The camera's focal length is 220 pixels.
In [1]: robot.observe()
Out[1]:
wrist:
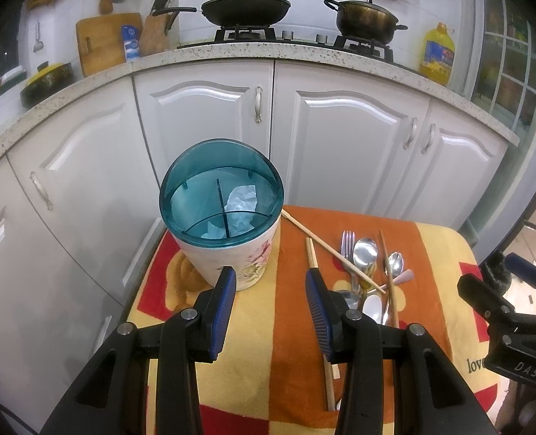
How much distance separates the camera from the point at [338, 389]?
Depth: 0.174 meters.
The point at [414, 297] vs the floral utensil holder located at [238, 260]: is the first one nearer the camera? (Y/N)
N.
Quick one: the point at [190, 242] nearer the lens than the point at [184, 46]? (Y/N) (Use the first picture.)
Y.
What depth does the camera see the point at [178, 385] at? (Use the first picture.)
The point at [178, 385] sits about 0.045 meters away.
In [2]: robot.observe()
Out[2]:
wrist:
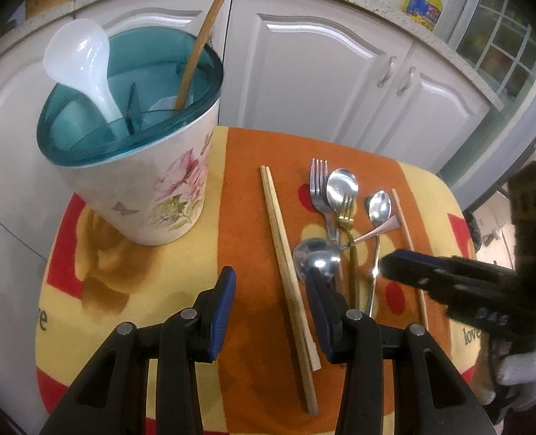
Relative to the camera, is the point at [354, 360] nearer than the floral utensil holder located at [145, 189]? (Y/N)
Y.
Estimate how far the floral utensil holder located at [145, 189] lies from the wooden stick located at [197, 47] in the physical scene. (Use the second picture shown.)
My estimate is 0.097 meters.
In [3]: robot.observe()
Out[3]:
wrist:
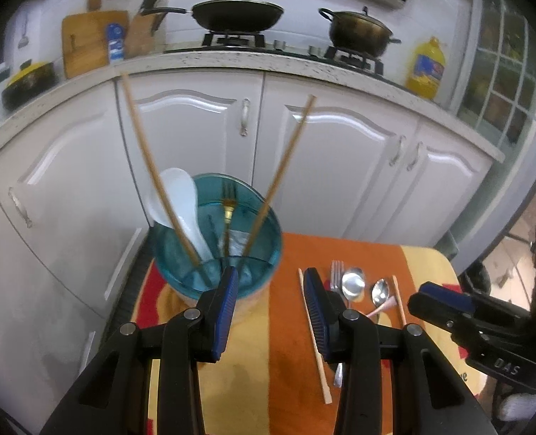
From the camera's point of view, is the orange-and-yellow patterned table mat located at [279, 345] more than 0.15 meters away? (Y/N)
Y.
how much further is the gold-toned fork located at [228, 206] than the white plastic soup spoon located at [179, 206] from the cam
I'd say 0.038 meters.
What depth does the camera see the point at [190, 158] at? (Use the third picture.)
Looks like 0.637 meters.
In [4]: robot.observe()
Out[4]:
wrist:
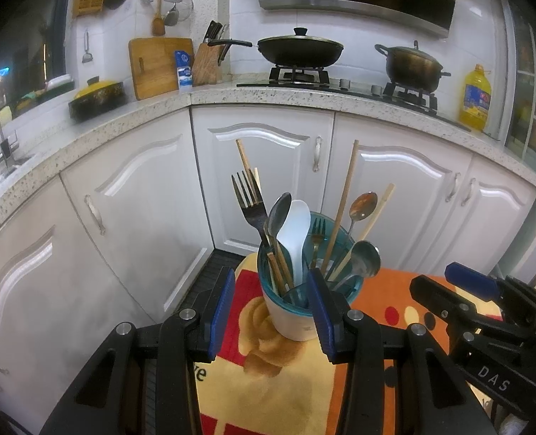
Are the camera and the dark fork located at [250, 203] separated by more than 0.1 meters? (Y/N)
Y.
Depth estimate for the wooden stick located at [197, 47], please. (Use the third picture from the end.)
Close to 0.104 meters.
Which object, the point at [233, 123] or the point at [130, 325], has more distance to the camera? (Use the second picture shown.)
It would be the point at [233, 123].
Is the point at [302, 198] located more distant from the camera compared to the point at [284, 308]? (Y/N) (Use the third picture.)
Y.
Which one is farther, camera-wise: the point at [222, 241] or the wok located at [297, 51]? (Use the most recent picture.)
The point at [222, 241] is farther.
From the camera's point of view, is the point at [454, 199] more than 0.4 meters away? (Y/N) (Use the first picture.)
Y.
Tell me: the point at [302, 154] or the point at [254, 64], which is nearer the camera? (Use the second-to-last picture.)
It looks like the point at [254, 64] is nearer.
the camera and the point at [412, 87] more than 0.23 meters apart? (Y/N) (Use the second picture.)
Y.
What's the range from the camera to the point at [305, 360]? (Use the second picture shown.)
The depth is 0.139 meters.
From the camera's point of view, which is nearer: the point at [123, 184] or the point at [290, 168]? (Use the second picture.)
It's the point at [123, 184].
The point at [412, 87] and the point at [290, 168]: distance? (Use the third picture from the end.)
Around 0.536 meters, point to point.
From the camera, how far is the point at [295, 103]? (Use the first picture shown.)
I'd estimate 0.528 meters.
